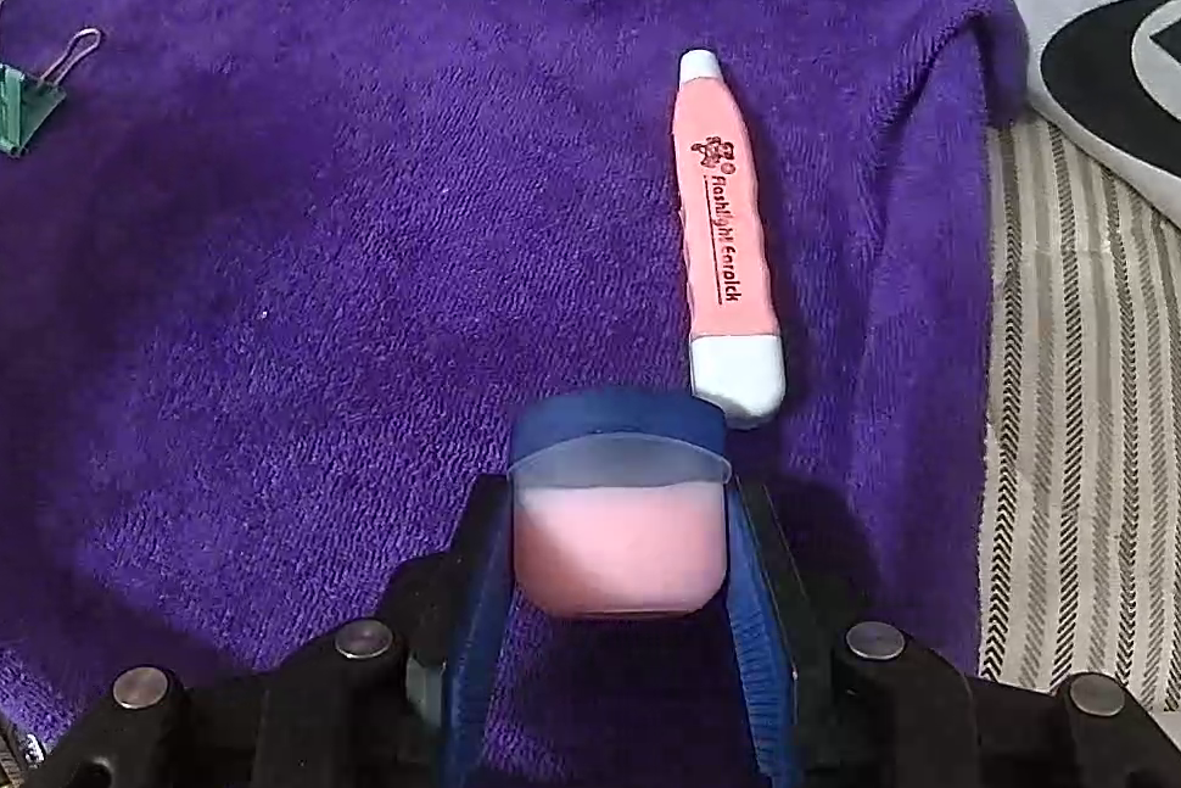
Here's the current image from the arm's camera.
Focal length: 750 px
Which image direction, right or left, takes a centred tool toward the teal binder clip at x=11, y=102?
=> left
Which edge of the image, left or right, should be trimmed inward to remove the pink marker-like tube at x=735, y=333 while keeping the teal binder clip at x=11, y=102?
=> right
